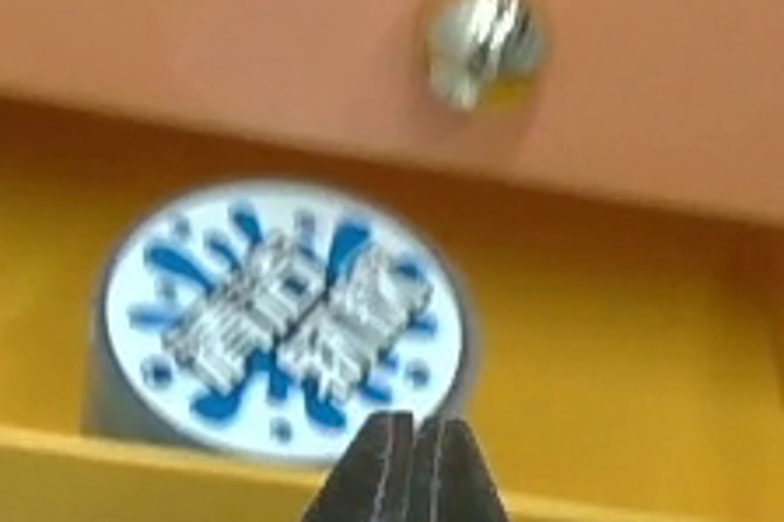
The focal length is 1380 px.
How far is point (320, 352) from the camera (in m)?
0.221
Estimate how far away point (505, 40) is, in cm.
21.3
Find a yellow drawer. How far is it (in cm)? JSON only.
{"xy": [754, 436], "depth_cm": 32.4}
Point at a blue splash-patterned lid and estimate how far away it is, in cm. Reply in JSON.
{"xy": [278, 313], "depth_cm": 22.4}
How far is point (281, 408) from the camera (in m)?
0.211
